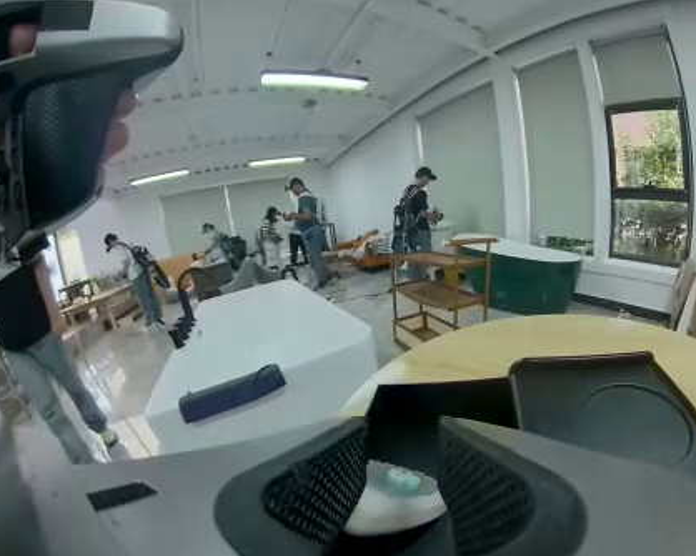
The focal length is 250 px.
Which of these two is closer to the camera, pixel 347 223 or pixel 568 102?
pixel 568 102

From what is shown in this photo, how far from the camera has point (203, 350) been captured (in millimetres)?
1055

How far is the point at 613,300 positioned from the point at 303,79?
13.635 ft

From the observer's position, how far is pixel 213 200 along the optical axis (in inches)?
234.49

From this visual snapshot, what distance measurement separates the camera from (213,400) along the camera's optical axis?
2.250 feet

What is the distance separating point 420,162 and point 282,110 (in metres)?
2.530

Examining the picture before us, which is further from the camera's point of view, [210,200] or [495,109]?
[210,200]

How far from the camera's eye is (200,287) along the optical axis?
2.446 meters

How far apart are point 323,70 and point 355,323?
350.7 centimetres

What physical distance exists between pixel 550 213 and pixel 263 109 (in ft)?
14.802

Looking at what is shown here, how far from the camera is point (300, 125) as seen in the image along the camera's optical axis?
15.533ft

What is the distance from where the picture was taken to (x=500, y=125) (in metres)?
2.492

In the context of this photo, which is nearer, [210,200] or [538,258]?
[538,258]

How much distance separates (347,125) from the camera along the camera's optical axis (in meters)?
5.005

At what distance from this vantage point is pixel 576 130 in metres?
1.769

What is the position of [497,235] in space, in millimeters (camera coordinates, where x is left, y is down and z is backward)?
(-2021, -619, -3066)

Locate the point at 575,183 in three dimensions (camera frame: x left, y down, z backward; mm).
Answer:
(-2378, -1085, -1967)

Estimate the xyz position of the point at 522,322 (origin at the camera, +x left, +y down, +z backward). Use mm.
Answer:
(-328, 82, -402)

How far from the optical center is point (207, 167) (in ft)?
17.841

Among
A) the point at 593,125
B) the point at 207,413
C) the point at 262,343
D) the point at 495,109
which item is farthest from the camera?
the point at 495,109

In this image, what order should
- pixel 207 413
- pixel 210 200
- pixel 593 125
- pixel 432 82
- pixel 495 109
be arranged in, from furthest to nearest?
pixel 210 200 → pixel 432 82 → pixel 495 109 → pixel 593 125 → pixel 207 413

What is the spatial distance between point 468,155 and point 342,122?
2855mm

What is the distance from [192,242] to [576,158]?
7.481 m
